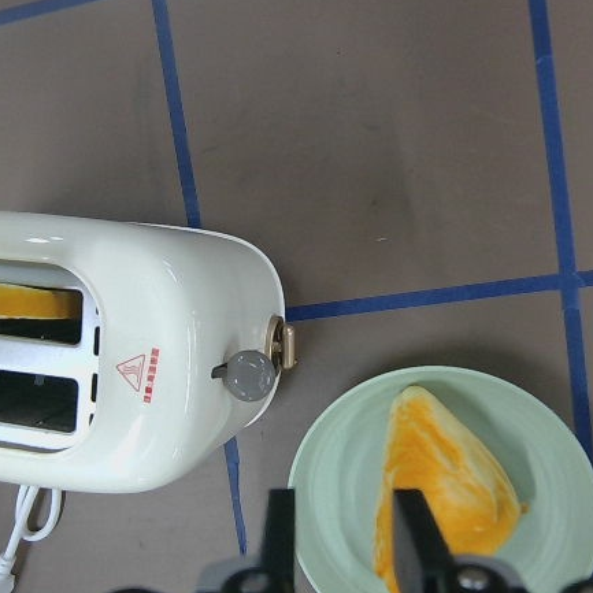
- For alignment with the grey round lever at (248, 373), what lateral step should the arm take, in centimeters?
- 3.4 centimeters to the left
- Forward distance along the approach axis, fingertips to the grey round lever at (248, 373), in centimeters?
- around 13.2 centimeters
